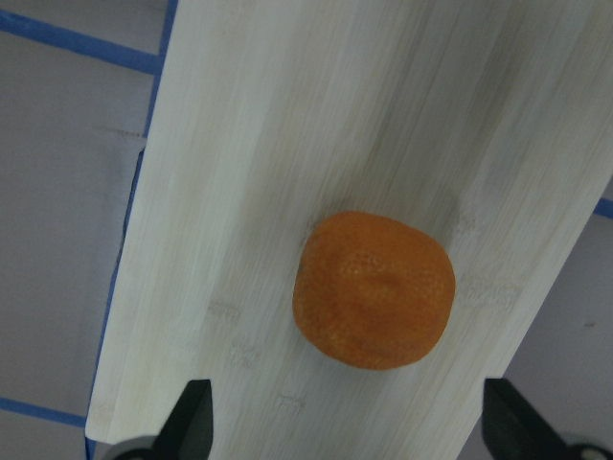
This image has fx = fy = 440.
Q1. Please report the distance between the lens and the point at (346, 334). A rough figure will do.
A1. around 8 in

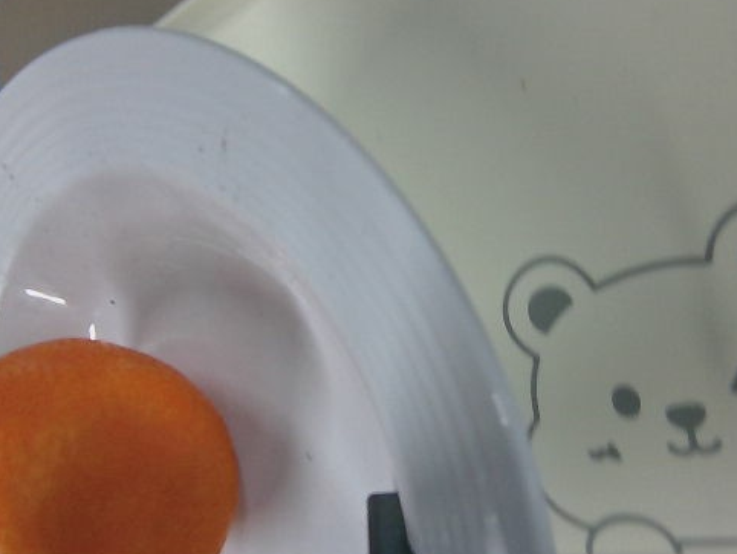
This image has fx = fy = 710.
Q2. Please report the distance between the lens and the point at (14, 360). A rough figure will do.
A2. around 6 in

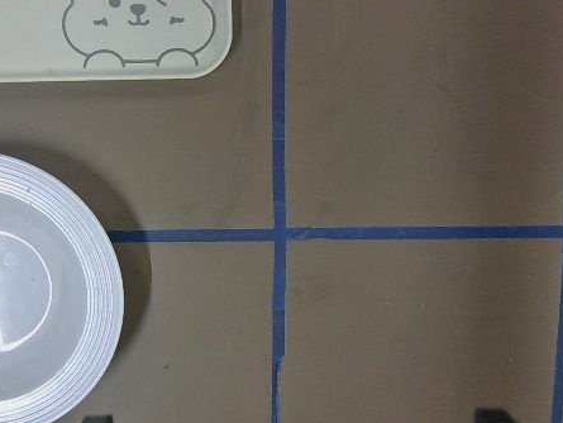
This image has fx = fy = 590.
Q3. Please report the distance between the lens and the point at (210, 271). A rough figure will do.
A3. around 19 in

